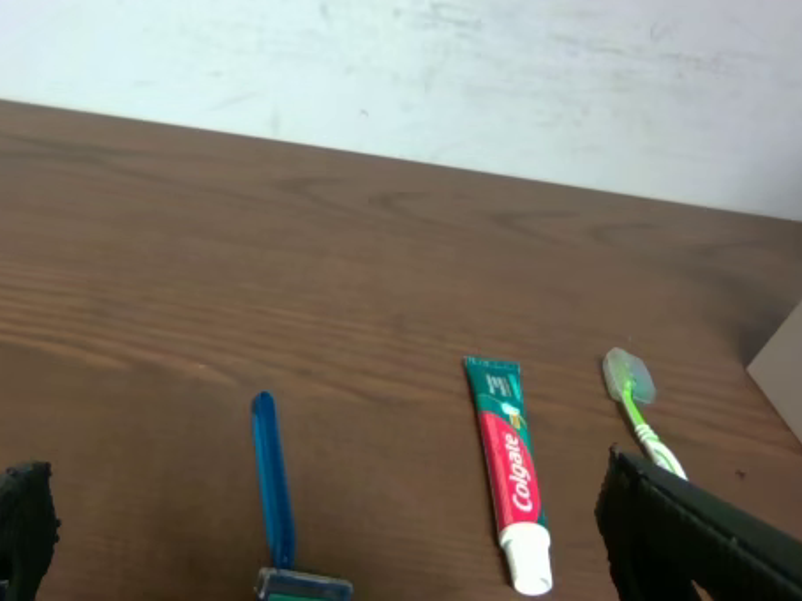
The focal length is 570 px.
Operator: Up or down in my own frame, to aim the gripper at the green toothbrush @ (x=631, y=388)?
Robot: down
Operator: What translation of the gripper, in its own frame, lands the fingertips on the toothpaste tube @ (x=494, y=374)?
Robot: right 4.2 inches, down 4.9 inches and forward 8.3 inches
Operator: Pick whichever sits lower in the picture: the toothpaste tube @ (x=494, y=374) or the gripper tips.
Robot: the gripper tips
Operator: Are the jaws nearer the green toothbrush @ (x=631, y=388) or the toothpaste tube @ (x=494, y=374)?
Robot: the toothpaste tube
